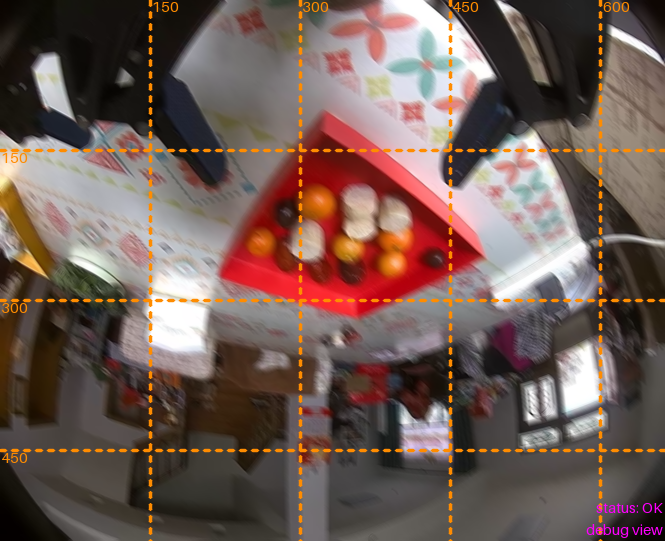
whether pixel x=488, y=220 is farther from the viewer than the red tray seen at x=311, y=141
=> yep
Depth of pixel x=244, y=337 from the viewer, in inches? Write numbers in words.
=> twenty-six inches
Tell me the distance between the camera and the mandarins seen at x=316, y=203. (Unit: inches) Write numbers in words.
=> eight inches
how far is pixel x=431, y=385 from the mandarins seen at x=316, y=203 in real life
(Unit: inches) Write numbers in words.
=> one hundred forty-three inches
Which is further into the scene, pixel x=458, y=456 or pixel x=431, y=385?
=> pixel x=458, y=456
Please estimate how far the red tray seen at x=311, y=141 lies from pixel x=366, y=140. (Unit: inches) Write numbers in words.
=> two inches
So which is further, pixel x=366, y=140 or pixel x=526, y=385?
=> pixel x=526, y=385
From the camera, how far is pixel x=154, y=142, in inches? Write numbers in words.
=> seven inches
